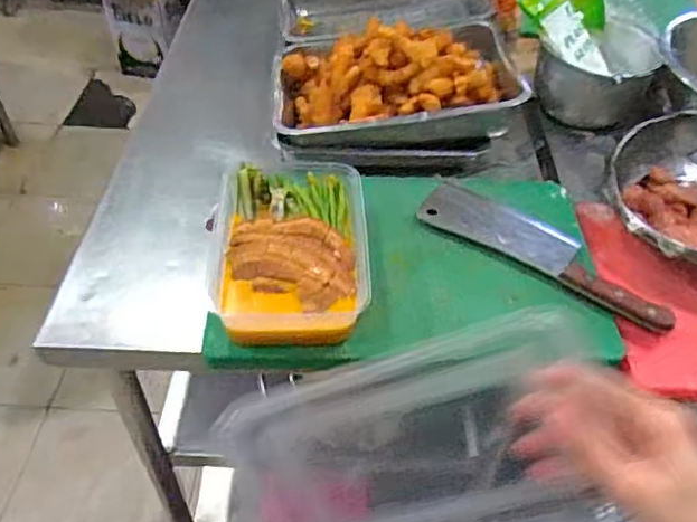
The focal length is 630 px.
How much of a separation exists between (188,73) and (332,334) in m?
0.648

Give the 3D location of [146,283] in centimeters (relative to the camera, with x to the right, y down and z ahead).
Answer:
(-23.8, 2.8, 76.3)

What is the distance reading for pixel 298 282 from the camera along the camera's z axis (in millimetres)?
663

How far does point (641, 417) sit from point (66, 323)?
23.72 inches

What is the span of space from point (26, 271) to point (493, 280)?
1.797 meters

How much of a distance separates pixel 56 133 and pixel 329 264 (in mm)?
2315

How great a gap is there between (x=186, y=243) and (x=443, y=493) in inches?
34.43

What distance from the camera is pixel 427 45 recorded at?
0.900 meters

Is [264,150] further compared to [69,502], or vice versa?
[69,502]

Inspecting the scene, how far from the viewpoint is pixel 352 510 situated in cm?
137.0

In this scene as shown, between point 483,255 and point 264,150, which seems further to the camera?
point 264,150

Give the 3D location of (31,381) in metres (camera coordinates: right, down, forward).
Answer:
(-0.872, 0.338, 1.781)

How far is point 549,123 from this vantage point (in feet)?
3.427

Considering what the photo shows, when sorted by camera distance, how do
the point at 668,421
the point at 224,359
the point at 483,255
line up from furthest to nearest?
the point at 483,255, the point at 224,359, the point at 668,421

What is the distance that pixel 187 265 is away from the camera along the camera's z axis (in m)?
0.789

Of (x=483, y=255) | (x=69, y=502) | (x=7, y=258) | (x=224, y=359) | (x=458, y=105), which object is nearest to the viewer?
(x=224, y=359)

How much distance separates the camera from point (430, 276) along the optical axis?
750 mm

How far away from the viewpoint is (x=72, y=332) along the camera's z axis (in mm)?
709

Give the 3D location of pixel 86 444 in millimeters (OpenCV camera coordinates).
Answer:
(-627, 443, 1531)

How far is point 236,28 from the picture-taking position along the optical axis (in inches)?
46.70

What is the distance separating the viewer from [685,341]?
0.675 metres

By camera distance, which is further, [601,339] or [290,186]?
[290,186]

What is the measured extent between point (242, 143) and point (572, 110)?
542mm
